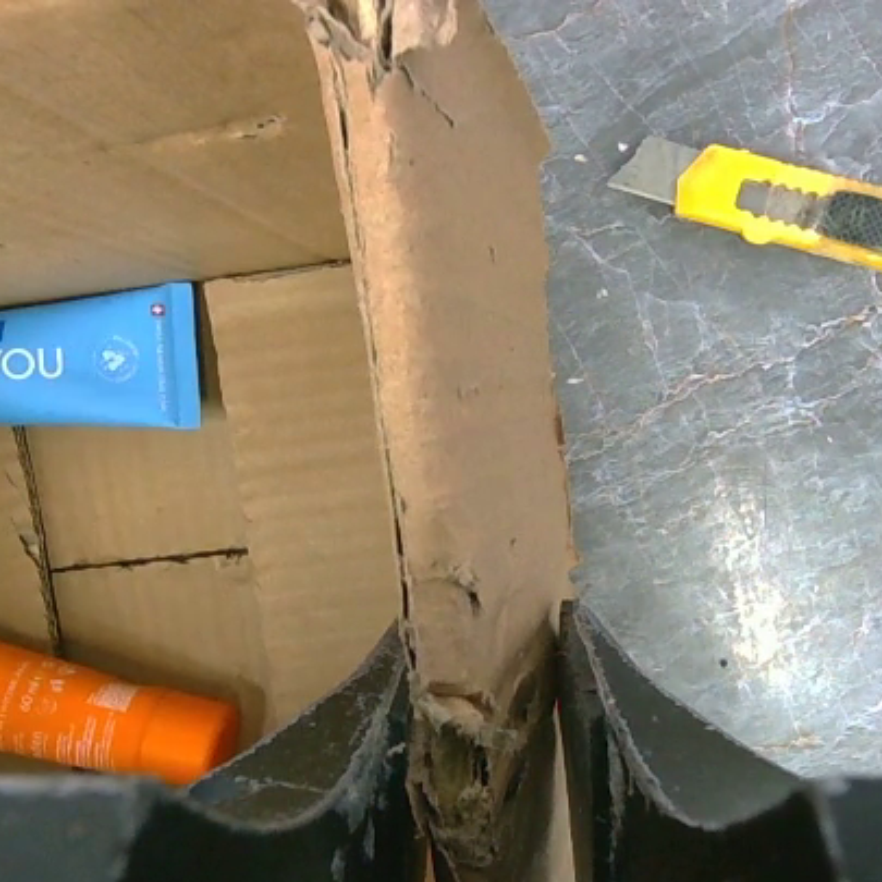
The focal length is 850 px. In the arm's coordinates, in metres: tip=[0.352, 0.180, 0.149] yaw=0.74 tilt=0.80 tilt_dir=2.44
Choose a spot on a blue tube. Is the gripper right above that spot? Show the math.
Blue tube: at (114, 358)
Spot straight below the gripper: (497, 628)
Offset right in the image ≈ -0.133 m
Offset up in the image ≈ 0.060 m
Image right, in the arm's axes = (cos(yaw), sin(yaw)) = (cos(0.74), sin(0.74)) = (0.738, 0.674)
Image up, in the arm's axes = (-sin(yaw), cos(yaw)) = (-0.674, 0.738)
Move = offset right × image right + offset up × image up = -0.133 × (0.738, 0.674) + 0.060 × (-0.674, 0.738) = (-0.139, -0.045) m
Goal = tip + move = (0.352, 0.180) + (-0.139, -0.045) = (0.213, 0.135) m
Length of the move = √((-0.139)² + (-0.045)²) = 0.146 m
Lined up (within 0.02 m)? 0.146 ≥ 0.02, so no
